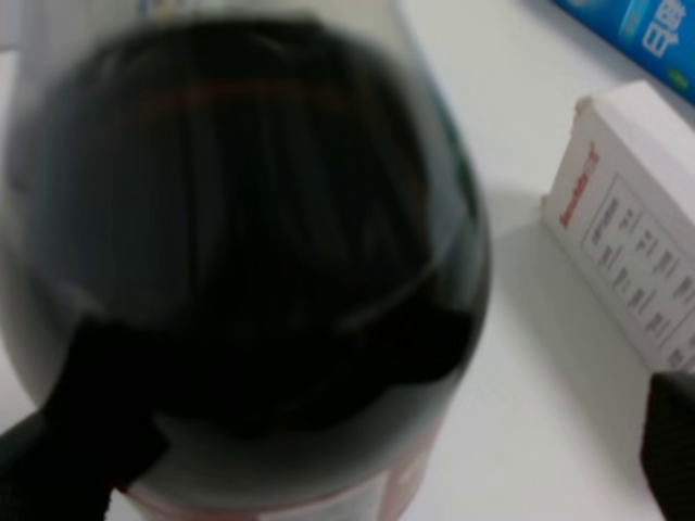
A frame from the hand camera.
Prompt: How much distance separates the camera from the point at (510,411), in centimetres? A rough figure will do. Say it as you would aloud.
Response: twenty-four centimetres

Prompt: What's the camera's distance to the point at (643,385), in centimetres? A rough figure will do. Say it as you would aloud.
Response: twenty-five centimetres

Prompt: What's the z-distance of the point at (429,109) from the camera, in centimetres? A rough figure will do. Say it as you would aloud.
Response: thirty-two centimetres

Prompt: Find the depth of the point at (541,391). Give it in centimetres. A rough figure will do. Say it as you would aloud.
Response: twenty-four centimetres

Prompt: Can you tell how far the point at (636,262) is from the camera, in centimetres? A rough figure will do. Say it as you would aloud.
Response: twenty-four centimetres

Prompt: What's the depth to the point at (535,261), in centimetres? A rough figure will do. Say it as you would aloud.
Response: twenty-eight centimetres

